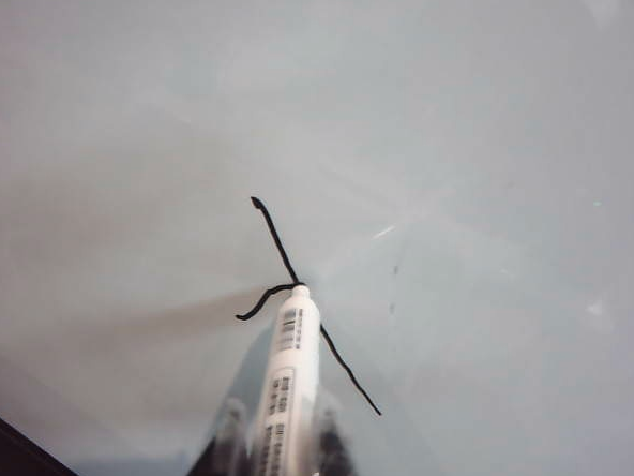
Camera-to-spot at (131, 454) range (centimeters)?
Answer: In this image, the depth of the spot at (131, 454) is roughly 27.4 cm.
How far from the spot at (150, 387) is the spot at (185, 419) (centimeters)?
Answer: Between the spot at (185, 419) and the spot at (150, 387), the distance is 2.5 cm.
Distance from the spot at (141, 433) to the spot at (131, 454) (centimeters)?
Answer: The spot at (141, 433) lies at a distance from the spot at (131, 454) of about 1.9 cm.
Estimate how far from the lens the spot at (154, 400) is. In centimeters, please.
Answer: The camera sees the spot at (154, 400) at a depth of 25.7 cm.
